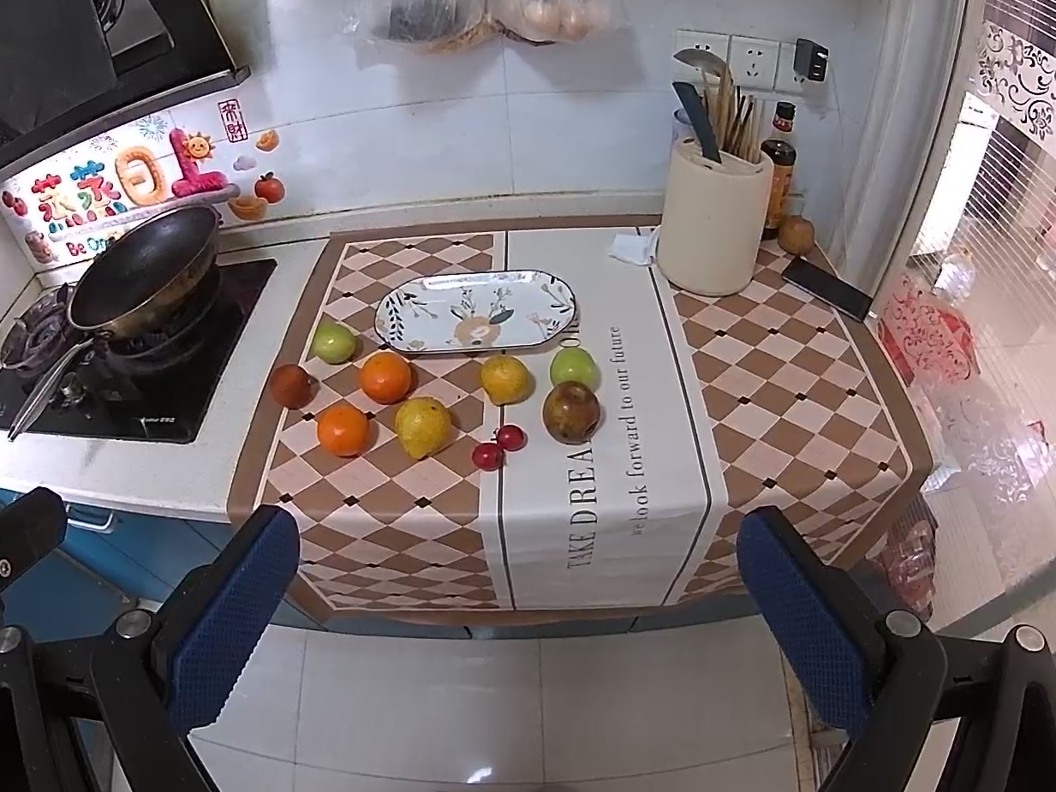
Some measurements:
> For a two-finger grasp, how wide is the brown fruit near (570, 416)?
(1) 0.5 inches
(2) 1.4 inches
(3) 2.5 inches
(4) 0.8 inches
3
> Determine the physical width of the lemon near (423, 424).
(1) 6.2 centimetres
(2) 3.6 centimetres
1
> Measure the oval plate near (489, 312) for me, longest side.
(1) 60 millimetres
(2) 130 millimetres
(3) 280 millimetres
3
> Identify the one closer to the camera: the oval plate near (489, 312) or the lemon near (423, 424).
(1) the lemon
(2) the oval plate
1
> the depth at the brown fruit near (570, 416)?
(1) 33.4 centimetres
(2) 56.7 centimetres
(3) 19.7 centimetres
2
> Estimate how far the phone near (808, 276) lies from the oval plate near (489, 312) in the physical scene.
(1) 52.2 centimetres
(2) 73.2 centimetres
1
